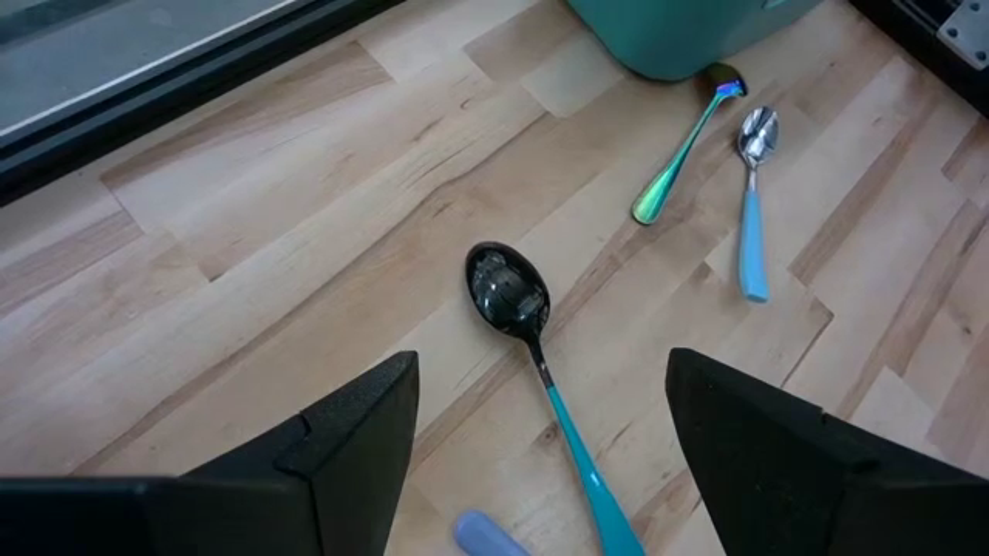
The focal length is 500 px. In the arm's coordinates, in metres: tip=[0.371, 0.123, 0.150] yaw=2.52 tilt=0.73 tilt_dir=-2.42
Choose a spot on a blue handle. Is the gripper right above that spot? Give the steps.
Blue handle: pixel (753, 283)
Where the gripper would land: (458, 429)
Offset right in the image ≈ 0.179 m
Offset up in the image ≈ 0.087 m
Image right, in the arm's axes = (cos(yaw), sin(yaw)) = (cos(2.52), sin(2.52)) = (-0.813, 0.582)
Image up, in the arm's axes = (-sin(yaw), cos(yaw)) = (-0.582, -0.813)
Move = offset right * image right + offset up * image up = 0.179 * (-0.813, 0.582) + 0.087 * (-0.582, -0.813) = (-0.196, 0.033) m
New position = tip + move = (0.371, 0.123) + (-0.196, 0.033) = (0.175, 0.156) m
Length of the move = sqrt((-0.196)^2 + 0.033^2) = 0.199 m
Lined up (within 0.02 m)? 0.199 >= 0.02, so no
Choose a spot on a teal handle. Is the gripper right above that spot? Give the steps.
Teal handle: pixel (609, 518)
Where the gripper would land: (458, 429)
Offset right in the image ≈ 0.076 m
Offset up in the image ≈ -0.043 m
Image right, in the arm's axes = (cos(yaw), sin(yaw)) = (cos(2.52), sin(2.52)) = (-0.813, 0.582)
Image up, in the arm's axes = (-sin(yaw), cos(yaw)) = (-0.582, -0.813)
Move = offset right * image right + offset up * image up = 0.076 * (-0.813, 0.582) + (-0.043) * (-0.582, -0.813) = (-0.037, 0.079) m
New position = tip + move = (0.371, 0.123) + (-0.037, 0.079) = (0.334, 0.202) m
Length of the move = sqrt((-0.037)^2 + 0.079^2) = 0.087 m
Lined up (within 0.02 m)? 0.087 >= 0.02, so no
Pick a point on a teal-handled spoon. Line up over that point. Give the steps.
Teal-handled spoon: pixel (506, 286)
Where the gripper would land: (458, 429)
Offset right in the image ≈ 0.022 m
Offset up in the image ≈ 0.075 m
Image right, in the arm's axes = (cos(yaw), sin(yaw)) = (cos(2.52), sin(2.52)) = (-0.813, 0.582)
Image up, in the arm's axes = (-sin(yaw), cos(yaw)) = (-0.582, -0.813)
Move = offset right * image right + offset up * image up = 0.022 * (-0.813, 0.582) + 0.075 * (-0.582, -0.813) = (-0.062, -0.048) m
New position = tip + move = (0.371, 0.123) + (-0.062, -0.048) = (0.309, 0.075) m
Length of the move = sqrt((-0.062)^2 + (-0.048)^2) = 0.078 m
Lined up before moving (within 0.02 m)? 0.078 >= 0.02, so no
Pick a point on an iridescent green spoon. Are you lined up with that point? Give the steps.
Iridescent green spoon: pixel (722, 74)
Where the gripper would land: (458, 429)
Offset right in the image ≈ 0.192 m
Offset up in the image ≈ 0.259 m
Image right, in the arm's axes = (cos(yaw), sin(yaw)) = (cos(2.52), sin(2.52)) = (-0.813, 0.582)
Image up, in the arm's axes = (-sin(yaw), cos(yaw)) = (-0.582, -0.813)
Move = offset right * image right + offset up * image up = 0.192 * (-0.813, 0.582) + 0.259 * (-0.582, -0.813) = (-0.307, -0.099) m
New position = tip + move = (0.371, 0.123) + (-0.307, -0.099) = (0.064, 0.024) m
Length of the move = sqrt((-0.307)^2 + (-0.099)^2) = 0.323 m
Lined up (within 0.02 m)? 0.323 >= 0.02, so no
